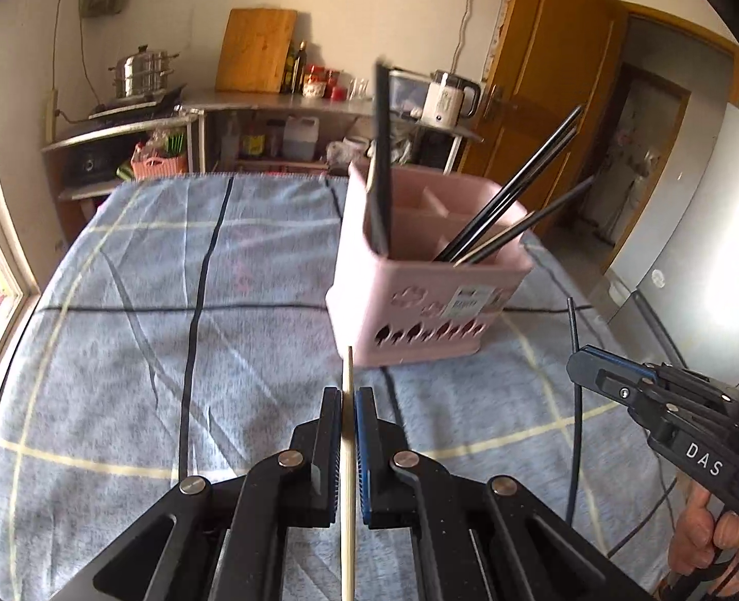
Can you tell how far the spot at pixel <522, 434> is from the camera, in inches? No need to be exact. About 10 inches.
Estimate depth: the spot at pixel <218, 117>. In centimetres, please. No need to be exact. I'd estimate 113 centimetres.
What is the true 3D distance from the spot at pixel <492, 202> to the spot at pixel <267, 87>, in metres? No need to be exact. About 1.41 metres.
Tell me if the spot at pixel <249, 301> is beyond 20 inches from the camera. Nope.
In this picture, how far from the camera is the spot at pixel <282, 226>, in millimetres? Roughly 385 millimetres.
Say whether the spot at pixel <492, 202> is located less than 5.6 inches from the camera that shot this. Nope.
